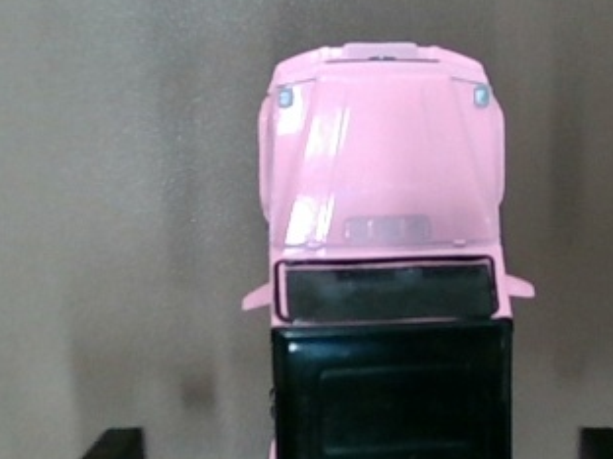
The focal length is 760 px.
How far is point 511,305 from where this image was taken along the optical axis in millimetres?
177

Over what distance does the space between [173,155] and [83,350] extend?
48 millimetres

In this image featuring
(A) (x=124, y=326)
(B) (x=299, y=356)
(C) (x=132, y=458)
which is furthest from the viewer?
(A) (x=124, y=326)

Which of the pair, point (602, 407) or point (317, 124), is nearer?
point (317, 124)

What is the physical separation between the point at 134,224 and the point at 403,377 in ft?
0.240

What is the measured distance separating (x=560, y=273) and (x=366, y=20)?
0.074 m

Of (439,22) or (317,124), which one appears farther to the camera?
(439,22)

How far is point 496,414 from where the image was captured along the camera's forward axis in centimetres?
13.1

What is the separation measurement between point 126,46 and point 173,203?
0.116 feet

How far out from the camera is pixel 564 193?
0.171 m

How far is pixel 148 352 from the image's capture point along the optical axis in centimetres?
17.8

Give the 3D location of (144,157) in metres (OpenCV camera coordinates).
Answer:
(-0.035, -0.016, 0.171)

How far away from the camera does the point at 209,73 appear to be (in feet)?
0.547

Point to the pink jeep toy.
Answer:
(388, 271)

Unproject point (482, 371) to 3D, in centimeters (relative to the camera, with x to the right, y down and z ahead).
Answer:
(3.0, 2.4, 13.0)

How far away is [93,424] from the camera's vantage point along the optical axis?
0.599 ft

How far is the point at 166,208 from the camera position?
0.172 metres

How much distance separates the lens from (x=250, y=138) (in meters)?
0.169
